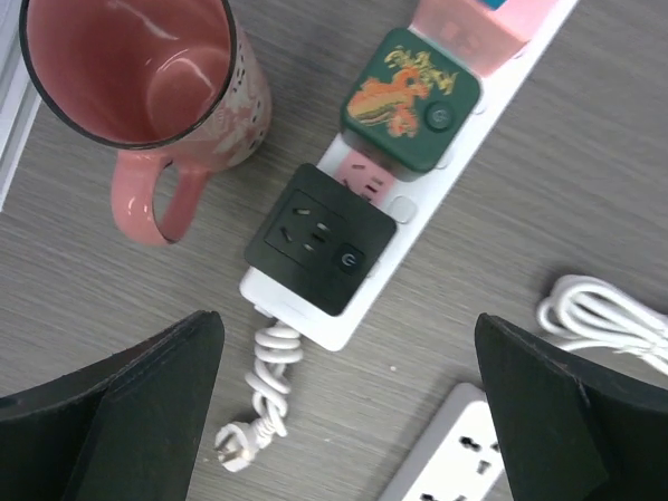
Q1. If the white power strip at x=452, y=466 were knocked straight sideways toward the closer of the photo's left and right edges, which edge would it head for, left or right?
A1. right

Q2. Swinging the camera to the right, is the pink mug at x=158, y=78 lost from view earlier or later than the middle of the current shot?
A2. earlier

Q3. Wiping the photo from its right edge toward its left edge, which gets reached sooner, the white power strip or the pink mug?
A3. the white power strip

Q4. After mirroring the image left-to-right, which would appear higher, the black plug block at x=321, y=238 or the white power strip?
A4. the black plug block

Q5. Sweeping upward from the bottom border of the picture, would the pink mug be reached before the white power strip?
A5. no

